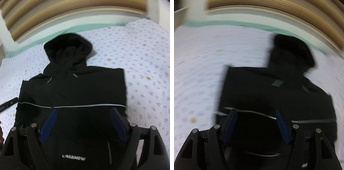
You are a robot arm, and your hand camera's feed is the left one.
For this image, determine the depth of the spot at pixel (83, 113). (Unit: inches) The depth is 9.3 inches.
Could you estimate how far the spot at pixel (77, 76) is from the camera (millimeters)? Close to 329 millimeters.
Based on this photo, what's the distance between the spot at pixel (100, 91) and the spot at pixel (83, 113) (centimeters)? 9.2 centimeters
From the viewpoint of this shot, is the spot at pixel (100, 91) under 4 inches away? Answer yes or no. No.
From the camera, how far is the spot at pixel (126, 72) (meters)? It's about 0.295 meters away.
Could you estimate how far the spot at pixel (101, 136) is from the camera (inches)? Looks like 7.3 inches.
